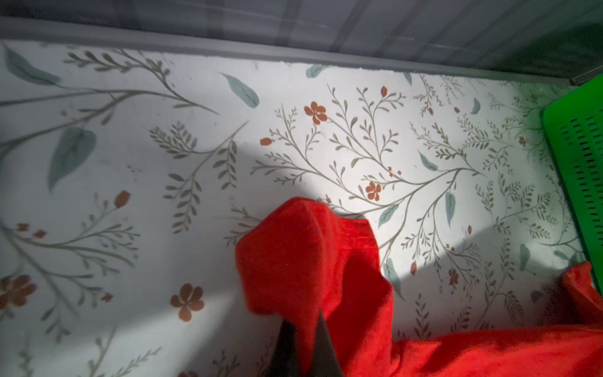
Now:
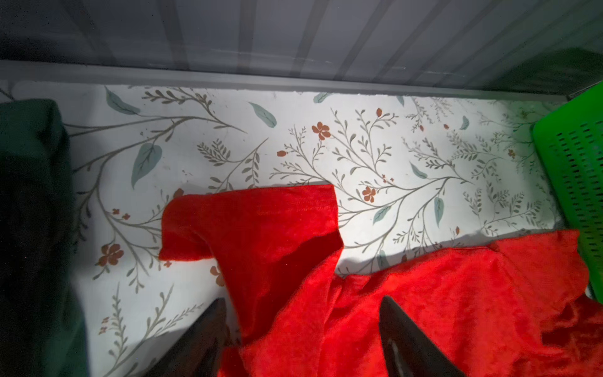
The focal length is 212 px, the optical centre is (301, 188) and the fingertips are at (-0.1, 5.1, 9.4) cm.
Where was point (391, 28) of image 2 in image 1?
out of view
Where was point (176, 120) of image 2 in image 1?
[118, 95]
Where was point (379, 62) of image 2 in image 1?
[384, 31]
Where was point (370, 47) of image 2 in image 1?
[373, 11]
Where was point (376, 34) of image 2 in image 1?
out of view
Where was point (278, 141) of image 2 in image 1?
[262, 126]
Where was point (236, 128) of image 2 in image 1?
[204, 107]
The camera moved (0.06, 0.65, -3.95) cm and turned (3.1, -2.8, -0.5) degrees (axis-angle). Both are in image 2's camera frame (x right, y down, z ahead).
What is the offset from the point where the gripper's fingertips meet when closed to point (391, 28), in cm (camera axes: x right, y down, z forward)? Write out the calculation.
In image 1: out of view, so can't triangulate
Estimated depth: about 20.6 cm
Right of the camera: about 8.8 cm
Down from the camera: about -14.6 cm
From the fingertips = (right, down, depth) - fingertips = (8.8, -14.6, 20.6) - (-0.1, 5.1, 9.4) = (8.9, -19.7, 11.2) cm
Between the fingers? no
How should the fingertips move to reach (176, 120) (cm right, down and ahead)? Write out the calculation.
In image 1: (118, 95)
Lens distortion: small
With the camera's turn undone = (118, 95) rotated by (-3.1, 2.8, 0.5) degrees = (140, 110)
Shift in x = 140 - 176 = -36 px
Pixels from centre = 140 - 301 = -161 px
Depth = (focal length * move right - pixels from centre * move ahead) / shift = (212 * 0.06 - (-161) * (-3.95)) / (-36) = (12.72 - 635.95) / (-36) = -623.23 / (-36) = 17.3 cm
Right of the camera: about -10.2 cm
Down from the camera: about -5.2 cm
From the fingertips = (right, down, depth) - fingertips = (-10.2, -5.2, 17.3) - (-0.1, 5.1, 9.4) = (-10.1, -10.3, 7.9) cm
Between the fingers? no
